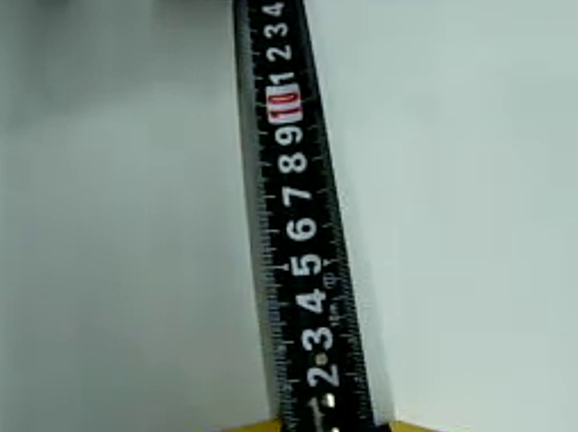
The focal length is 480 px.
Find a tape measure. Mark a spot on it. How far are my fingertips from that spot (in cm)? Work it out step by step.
Where the fingertips would meet: pixel (352, 401), depth ~ 12.5 cm
Tape measure: pixel (308, 296), depth ~ 11.6 cm
Ahead = object depth - fingertip depth = 11.6 - 12.5 = -0.9 cm
Right of the fingertips ~ -1.1 cm
Down from the fingertips ~ -3.3 cm
Straight-line distance = sqrt(ahead**2 + right**2 + down**2) = sqrt((-0.9)**2 + (-1.1)**2 + (-3.3)**2) = 3.6 cm
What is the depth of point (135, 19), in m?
0.163
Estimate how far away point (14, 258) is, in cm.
13.6
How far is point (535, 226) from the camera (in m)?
0.138
